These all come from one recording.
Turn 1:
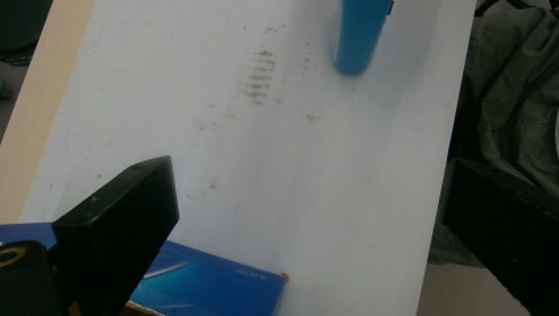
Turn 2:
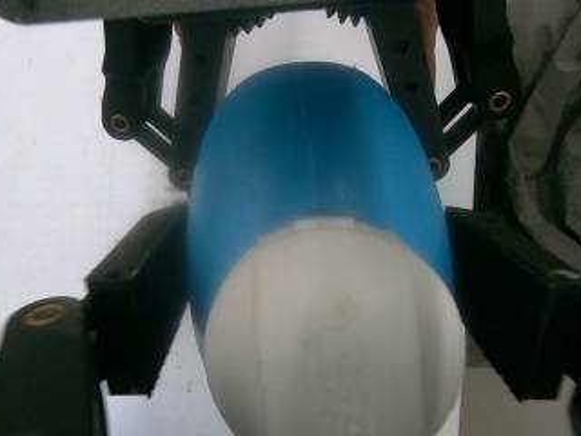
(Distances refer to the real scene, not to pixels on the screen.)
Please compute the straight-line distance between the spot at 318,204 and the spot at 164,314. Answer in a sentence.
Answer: That's roughly 5.1 centimeters.
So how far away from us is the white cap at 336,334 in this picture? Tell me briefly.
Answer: Roughly 4.7 centimeters.
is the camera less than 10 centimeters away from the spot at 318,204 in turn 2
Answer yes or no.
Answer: yes
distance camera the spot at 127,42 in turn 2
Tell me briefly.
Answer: Roughly 7.7 centimeters.
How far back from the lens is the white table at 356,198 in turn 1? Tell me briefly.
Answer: Maybe 33.0 centimeters.
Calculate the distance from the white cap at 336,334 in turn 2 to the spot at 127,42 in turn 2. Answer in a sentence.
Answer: They're about 6.8 centimeters apart.
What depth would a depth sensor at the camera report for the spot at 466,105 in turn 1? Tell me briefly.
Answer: Looks like 46.3 centimeters.
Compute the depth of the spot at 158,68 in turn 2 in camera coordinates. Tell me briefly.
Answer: Roughly 8.8 centimeters.
